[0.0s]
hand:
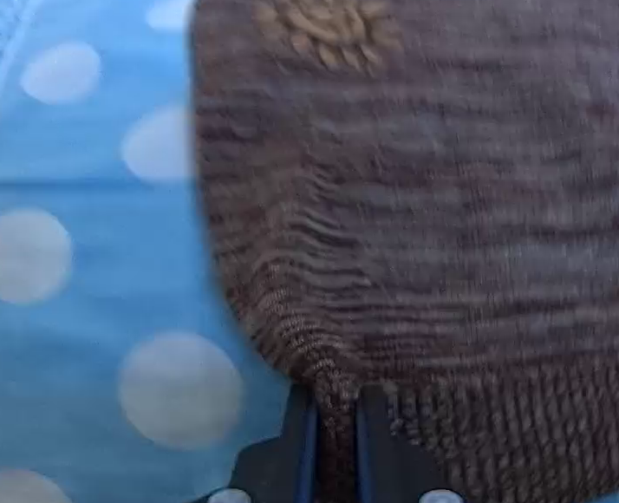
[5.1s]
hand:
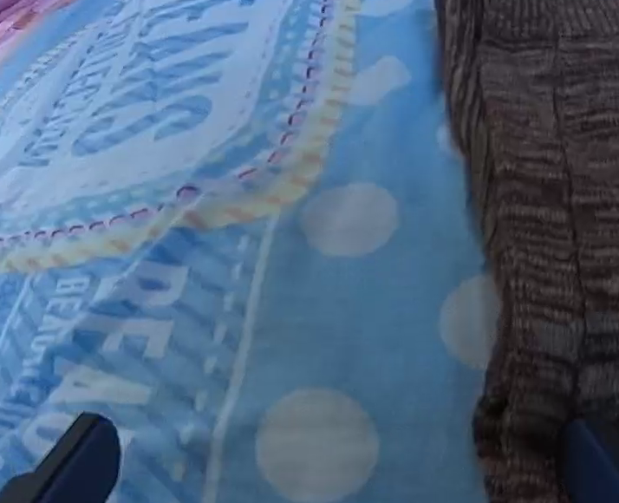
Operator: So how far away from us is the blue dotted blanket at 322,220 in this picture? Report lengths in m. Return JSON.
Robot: {"estimate_m": 0.17}
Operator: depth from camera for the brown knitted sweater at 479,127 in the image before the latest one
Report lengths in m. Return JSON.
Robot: {"estimate_m": 0.17}
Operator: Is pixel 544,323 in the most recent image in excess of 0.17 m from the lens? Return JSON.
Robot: {"estimate": false}
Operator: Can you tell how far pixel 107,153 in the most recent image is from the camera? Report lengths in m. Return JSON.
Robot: {"estimate_m": 0.25}
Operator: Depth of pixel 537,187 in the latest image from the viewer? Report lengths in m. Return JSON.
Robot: {"estimate_m": 0.14}
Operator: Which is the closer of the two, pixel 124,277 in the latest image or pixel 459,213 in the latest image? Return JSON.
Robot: {"estimate": "pixel 459,213 in the latest image"}
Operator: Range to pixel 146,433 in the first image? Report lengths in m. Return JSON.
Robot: {"estimate_m": 0.12}
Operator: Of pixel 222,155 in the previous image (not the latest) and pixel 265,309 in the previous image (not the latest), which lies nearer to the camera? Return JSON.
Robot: {"estimate": "pixel 265,309 in the previous image (not the latest)"}
